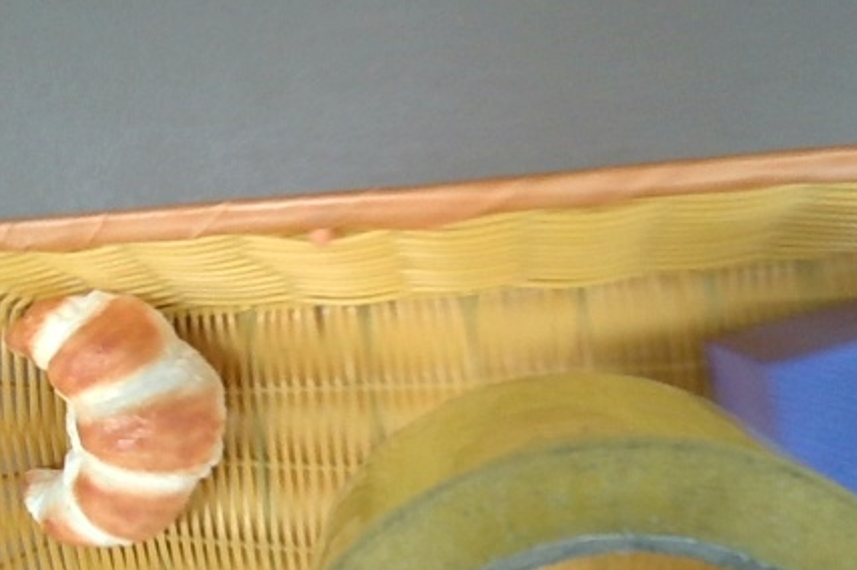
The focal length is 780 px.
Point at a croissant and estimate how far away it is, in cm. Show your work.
Position in the image: (121, 418)
Endpoints: (109, 294), (134, 543)
Apparent span = √((134 - 109)² + (543 - 294)²) = 250 px
True span ≈ 9.4 cm
Depth = focal length · true span / apparent span = 780 · 9.4 / 250 = 29.3 cm
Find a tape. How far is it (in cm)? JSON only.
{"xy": [605, 486], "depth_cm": 11.5}
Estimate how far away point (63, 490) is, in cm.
29.4
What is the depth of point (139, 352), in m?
0.274
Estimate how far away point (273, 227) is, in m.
0.249
